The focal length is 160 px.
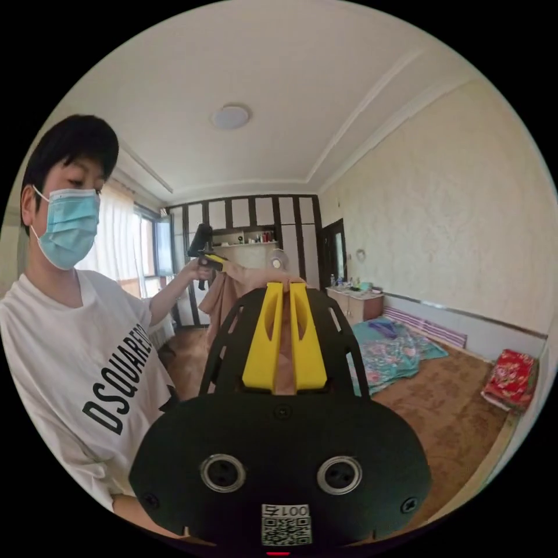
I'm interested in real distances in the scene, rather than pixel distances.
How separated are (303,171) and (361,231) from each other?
2.059 m

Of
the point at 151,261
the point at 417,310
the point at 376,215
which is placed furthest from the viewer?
the point at 151,261

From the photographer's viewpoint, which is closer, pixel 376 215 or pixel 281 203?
pixel 376 215

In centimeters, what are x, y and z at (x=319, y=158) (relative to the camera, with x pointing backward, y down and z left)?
(-286.3, -271.7, -85.3)

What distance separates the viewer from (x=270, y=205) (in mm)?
4563

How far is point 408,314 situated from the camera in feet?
6.376

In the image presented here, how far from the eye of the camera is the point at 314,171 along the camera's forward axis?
3.362 meters

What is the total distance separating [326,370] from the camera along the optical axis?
0.063m

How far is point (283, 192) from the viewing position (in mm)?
4570

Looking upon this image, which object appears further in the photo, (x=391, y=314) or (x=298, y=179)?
(x=298, y=179)

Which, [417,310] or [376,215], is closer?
[417,310]

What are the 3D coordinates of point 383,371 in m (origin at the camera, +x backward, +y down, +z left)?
(-1.165, 0.768, -0.924)

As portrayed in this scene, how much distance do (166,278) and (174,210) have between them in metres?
2.108

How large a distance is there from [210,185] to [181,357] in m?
4.238

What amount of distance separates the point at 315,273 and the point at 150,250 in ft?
15.947

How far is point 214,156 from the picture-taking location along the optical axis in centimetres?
251.9

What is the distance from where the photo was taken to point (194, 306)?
4.394 metres

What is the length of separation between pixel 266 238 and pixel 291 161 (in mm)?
2362

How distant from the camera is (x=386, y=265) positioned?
7.753ft

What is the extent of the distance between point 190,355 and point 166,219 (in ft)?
12.712

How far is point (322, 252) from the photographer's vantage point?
4743 mm

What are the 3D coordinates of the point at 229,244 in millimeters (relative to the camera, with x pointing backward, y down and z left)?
(-4795, -1235, 1542)

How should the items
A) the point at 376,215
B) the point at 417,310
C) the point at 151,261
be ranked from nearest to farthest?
the point at 417,310 → the point at 376,215 → the point at 151,261
